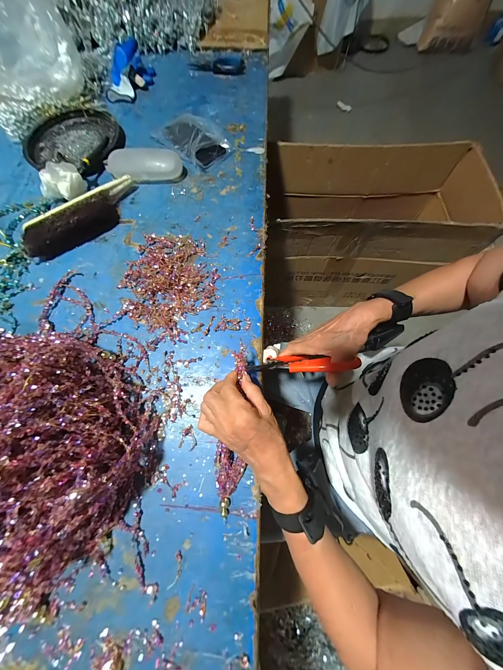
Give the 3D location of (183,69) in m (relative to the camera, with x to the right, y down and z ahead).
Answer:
(-0.204, -0.795, 0.645)

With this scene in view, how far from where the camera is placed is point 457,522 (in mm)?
155

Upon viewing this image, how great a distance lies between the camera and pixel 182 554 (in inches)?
11.21

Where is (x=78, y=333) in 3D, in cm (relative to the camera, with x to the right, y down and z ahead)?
(-30.2, -0.2, 37.6)

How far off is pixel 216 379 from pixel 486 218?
1033mm

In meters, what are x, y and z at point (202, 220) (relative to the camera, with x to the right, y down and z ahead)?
(-0.104, -0.243, 0.455)

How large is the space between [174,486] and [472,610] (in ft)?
1.010

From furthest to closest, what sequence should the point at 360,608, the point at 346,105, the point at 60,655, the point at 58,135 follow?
1. the point at 346,105
2. the point at 58,135
3. the point at 60,655
4. the point at 360,608

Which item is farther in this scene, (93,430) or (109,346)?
(109,346)

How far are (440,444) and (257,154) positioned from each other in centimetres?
64.3

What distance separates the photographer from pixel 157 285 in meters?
0.392

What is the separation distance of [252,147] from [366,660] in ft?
2.794

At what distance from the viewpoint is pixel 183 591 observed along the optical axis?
0.274 m

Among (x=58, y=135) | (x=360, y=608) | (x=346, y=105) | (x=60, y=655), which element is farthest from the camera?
(x=346, y=105)

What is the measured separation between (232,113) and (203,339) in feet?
2.042

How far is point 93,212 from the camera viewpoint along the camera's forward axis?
423 mm

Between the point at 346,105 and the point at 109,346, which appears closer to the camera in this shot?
the point at 109,346

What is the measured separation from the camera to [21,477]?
21.1cm

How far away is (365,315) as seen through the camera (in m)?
0.307

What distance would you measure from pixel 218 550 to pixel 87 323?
1.332 feet

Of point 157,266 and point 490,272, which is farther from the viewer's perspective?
point 157,266

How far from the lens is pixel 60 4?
613mm

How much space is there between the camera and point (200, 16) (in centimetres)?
66.1
